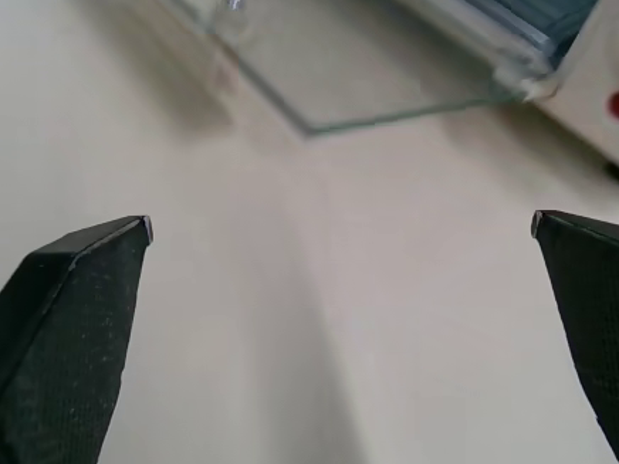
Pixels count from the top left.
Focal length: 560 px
- Measure the straight-line distance from pixel <598, 92> to pixel <281, 434>.
1. 3.6in 2. 15.0in 3. 7.4in 4. 30.5in
- 3. 7.4in
- Order pixel <555, 91> and pixel <330, 407> by distance to the camera: which is closest?
1. pixel <330, 407> 2. pixel <555, 91>
- 1. pixel <330, 407>
- How far does pixel <281, 434> lie from the point of view of this shot?
1. 6.0in 2. 1.3in 3. 2.2in 4. 3.6in
- 1. 6.0in
- Which one is closer to the lens, pixel <229, 378> or pixel <598, 92>, in this image?
1. pixel <229, 378> 2. pixel <598, 92>
- 1. pixel <229, 378>
- Camera-to-pixel <347, 417> range?
1. 6.3in 2. 3.4in
- 1. 6.3in
- the camera and pixel <419, 396> more than 10in apart?
1. Yes 2. No
- 2. No
